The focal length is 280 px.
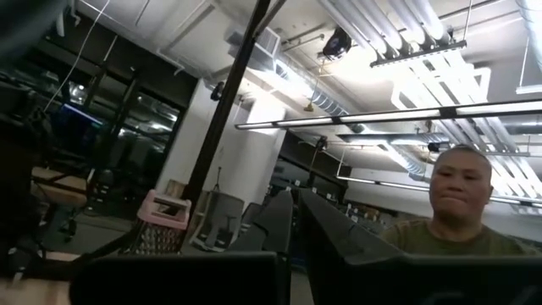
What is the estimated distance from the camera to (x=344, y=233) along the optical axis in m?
0.069

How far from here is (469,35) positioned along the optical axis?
237.7cm

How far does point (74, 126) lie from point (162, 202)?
3333 millimetres

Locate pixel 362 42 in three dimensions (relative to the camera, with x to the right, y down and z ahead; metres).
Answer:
(0.748, -0.944, 2.287)

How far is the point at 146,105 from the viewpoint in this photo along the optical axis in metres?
4.937

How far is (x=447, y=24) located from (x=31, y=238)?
300.6cm

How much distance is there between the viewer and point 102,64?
14.859 ft

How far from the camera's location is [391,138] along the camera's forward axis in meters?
4.089

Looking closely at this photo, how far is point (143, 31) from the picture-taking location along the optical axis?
441.6 centimetres

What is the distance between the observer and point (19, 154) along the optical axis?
1.477 ft

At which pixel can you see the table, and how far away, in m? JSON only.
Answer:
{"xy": [62, 182], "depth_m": 1.843}

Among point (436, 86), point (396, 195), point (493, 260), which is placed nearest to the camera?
point (493, 260)

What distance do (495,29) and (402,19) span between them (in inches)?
37.48

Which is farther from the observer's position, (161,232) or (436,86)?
(436,86)

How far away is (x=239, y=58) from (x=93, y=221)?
4.118 metres

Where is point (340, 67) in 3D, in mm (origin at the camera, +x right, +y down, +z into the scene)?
(832, -1091, 3392)

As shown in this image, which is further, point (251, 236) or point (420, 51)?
point (420, 51)

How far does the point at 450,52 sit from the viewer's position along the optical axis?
2029 millimetres
